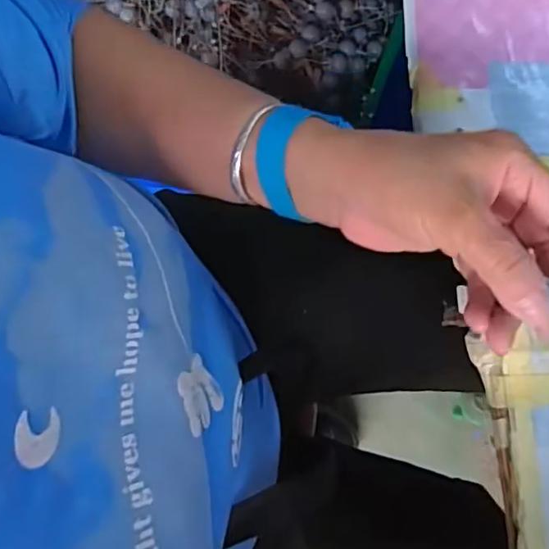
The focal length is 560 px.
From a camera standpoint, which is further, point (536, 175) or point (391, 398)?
point (391, 398)

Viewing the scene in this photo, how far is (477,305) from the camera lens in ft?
0.880

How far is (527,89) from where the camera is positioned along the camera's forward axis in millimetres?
334

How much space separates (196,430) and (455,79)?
0.847 feet

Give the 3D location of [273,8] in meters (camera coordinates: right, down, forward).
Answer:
(-0.001, -0.329, 0.659)

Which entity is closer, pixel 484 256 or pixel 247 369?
pixel 484 256

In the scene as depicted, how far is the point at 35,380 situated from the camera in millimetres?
240

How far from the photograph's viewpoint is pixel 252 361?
38.1 centimetres

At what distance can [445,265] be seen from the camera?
1.425ft

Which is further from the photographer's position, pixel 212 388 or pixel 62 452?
pixel 212 388

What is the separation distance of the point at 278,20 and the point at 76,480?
582mm

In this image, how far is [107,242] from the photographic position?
0.271 meters

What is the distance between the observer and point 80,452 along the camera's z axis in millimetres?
253

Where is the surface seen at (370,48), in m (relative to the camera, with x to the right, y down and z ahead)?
(0.125, -0.295, 0.684)

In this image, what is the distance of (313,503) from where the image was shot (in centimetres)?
38.4

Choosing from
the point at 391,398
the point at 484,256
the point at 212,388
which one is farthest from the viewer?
the point at 391,398

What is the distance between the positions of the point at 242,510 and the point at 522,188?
26.2 cm

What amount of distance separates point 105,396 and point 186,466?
58mm

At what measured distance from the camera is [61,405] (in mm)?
249

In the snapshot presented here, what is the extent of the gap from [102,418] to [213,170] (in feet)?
0.482

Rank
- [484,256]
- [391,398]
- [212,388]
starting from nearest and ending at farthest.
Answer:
1. [484,256]
2. [212,388]
3. [391,398]

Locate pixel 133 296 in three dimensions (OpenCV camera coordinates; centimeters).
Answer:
(-6.4, 0.8, 27.9)

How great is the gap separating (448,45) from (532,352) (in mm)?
203
